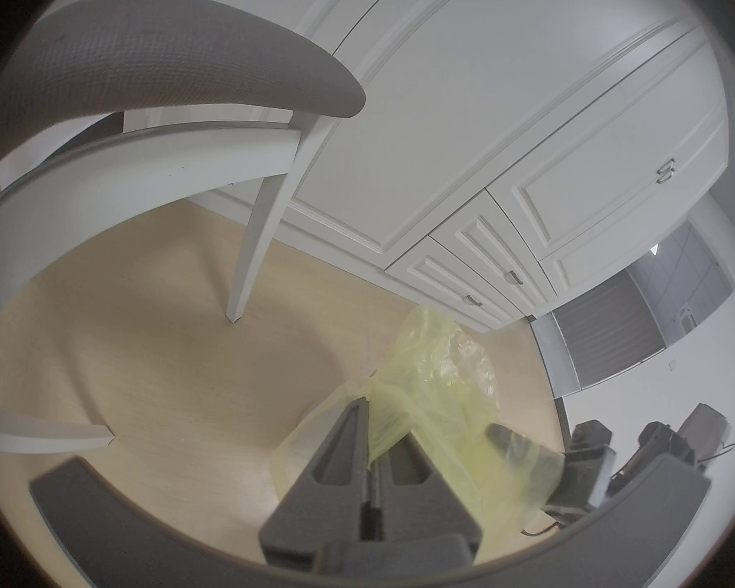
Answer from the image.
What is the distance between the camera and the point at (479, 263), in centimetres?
61.5 centimetres.
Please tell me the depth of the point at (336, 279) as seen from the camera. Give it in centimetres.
63.6 centimetres.
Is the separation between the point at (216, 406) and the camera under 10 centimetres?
No.
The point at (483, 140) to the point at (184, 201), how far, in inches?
27.9 inches.
